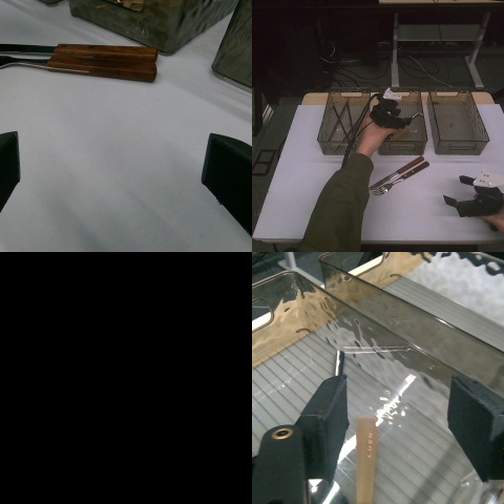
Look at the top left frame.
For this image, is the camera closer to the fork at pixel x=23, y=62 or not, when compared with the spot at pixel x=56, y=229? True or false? false
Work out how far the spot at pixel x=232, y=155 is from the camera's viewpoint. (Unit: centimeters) 8.4 centimeters
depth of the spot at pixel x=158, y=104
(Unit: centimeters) 18.5 centimeters
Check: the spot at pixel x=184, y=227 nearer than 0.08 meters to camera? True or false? false
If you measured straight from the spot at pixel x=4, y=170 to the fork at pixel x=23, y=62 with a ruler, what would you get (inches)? 6.7 inches
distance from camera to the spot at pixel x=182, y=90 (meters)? 0.196 meters
